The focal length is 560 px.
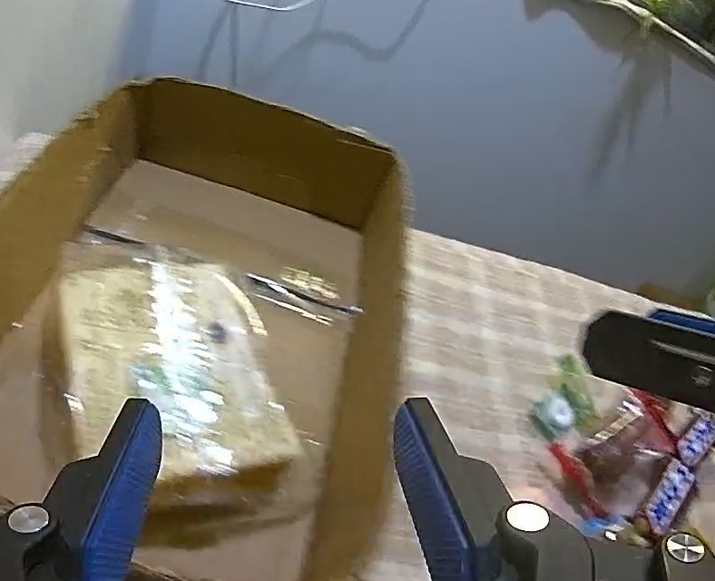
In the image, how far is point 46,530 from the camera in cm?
6.7

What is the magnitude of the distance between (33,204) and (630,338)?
23.7 cm

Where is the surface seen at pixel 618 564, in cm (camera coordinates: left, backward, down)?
(-4.2, -7.4, 4.3)

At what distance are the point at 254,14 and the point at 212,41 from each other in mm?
68

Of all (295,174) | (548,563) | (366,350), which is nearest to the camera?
(548,563)

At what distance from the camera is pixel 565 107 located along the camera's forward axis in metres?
0.75

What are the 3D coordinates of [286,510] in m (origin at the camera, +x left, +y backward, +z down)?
(0.026, -0.208, 0.087)

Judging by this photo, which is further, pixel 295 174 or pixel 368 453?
pixel 295 174

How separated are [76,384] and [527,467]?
0.719 ft

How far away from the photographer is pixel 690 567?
6.5 centimetres

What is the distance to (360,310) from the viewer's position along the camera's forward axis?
11.45 inches

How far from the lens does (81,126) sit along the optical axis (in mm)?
247

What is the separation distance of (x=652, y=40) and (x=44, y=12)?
2.522 ft

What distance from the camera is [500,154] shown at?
31.69 inches

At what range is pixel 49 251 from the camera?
23.9cm

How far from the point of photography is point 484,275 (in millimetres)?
377

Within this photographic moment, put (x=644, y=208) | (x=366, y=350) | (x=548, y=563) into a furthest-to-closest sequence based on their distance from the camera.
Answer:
(x=644, y=208) → (x=366, y=350) → (x=548, y=563)

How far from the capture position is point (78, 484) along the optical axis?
8.0 cm

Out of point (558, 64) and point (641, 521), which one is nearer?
point (641, 521)

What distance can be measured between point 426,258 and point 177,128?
18.0 cm

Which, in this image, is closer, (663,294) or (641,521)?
(641,521)

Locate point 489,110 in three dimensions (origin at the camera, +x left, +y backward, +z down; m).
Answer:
(-0.194, -0.755, -0.253)

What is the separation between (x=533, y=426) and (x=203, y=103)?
10.47 inches
